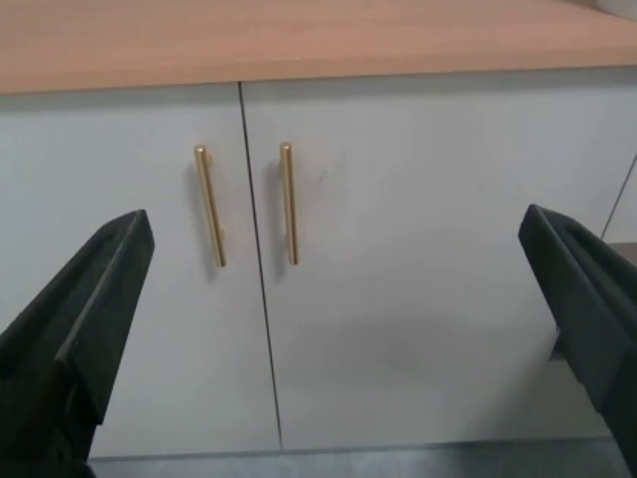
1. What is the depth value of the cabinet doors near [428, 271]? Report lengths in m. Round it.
about 0.59 meters
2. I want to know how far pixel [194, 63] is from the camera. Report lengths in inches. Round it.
about 16 inches
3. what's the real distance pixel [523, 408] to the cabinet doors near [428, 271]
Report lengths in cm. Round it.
about 37 centimeters
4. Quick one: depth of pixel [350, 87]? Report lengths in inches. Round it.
about 17 inches
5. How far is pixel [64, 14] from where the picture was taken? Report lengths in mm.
about 565 millimeters
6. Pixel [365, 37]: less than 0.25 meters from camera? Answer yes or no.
no
